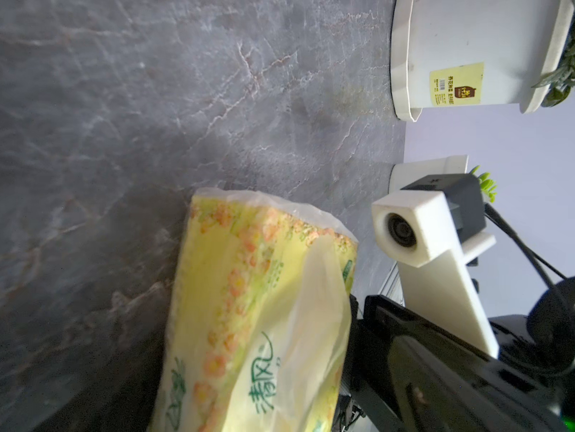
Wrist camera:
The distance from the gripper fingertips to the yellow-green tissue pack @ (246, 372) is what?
19 mm.
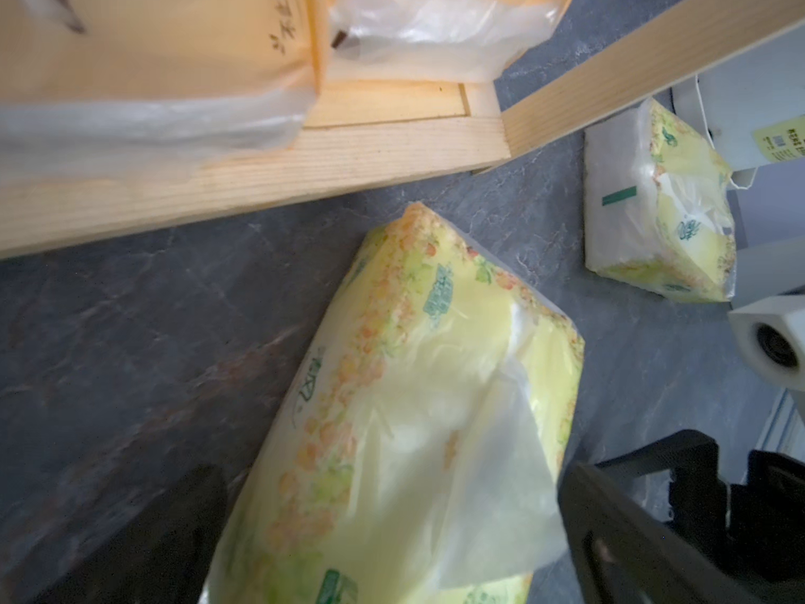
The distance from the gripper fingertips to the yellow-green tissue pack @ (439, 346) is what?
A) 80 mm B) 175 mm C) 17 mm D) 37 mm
D
